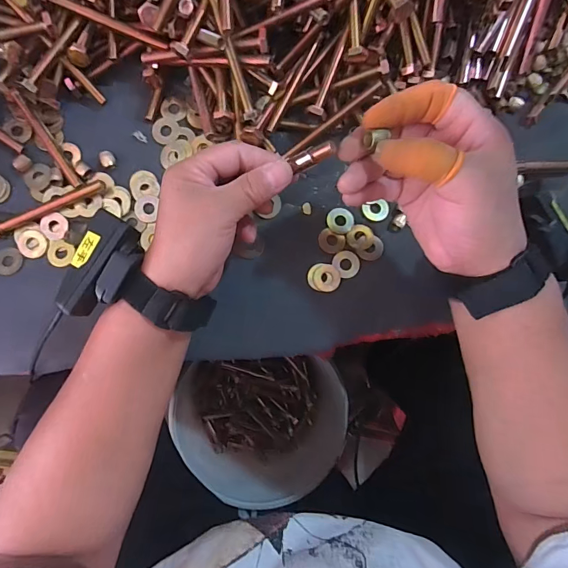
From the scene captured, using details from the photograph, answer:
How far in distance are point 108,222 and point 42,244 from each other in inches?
5.11

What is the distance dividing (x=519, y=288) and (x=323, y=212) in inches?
6.76

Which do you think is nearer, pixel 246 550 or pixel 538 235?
pixel 538 235

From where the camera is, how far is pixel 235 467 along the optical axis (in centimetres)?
63.5

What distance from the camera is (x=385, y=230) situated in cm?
36.3

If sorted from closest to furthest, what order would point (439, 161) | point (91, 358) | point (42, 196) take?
1. point (439, 161)
2. point (91, 358)
3. point (42, 196)

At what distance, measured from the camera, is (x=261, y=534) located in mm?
318

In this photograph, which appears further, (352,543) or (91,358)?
(352,543)

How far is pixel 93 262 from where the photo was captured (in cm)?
24.4

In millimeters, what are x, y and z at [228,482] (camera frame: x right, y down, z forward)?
(-85, 301, 579)

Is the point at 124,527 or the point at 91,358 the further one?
the point at 124,527

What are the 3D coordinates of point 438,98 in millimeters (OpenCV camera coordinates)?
(91, -110, 241)

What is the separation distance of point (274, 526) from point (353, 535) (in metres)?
0.066

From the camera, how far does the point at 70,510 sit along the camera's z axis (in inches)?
9.74

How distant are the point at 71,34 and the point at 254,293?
26.4cm

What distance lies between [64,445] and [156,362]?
8.0 centimetres

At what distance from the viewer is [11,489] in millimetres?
249

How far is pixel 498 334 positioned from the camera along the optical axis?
27.1 centimetres

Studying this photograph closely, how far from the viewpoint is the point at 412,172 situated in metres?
0.238

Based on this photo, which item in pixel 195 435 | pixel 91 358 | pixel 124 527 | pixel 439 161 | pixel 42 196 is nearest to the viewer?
pixel 439 161

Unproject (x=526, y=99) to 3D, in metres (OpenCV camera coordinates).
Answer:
(0.233, -0.177, 0.396)

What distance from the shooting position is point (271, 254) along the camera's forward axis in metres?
0.345

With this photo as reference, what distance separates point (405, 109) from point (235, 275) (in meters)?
0.181
